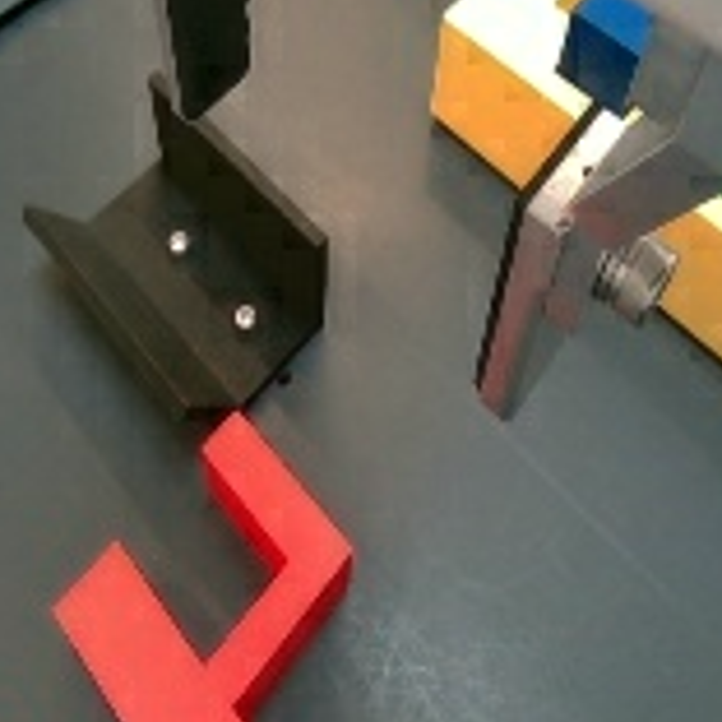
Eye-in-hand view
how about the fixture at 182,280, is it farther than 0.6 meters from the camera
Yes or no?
No
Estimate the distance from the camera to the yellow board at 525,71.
About 0.365 meters.
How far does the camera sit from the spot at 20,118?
I'd say 0.408 meters.
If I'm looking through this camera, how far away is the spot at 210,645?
It's about 0.290 meters away.
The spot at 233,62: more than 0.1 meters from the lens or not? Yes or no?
Yes
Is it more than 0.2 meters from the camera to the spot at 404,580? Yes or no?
Yes
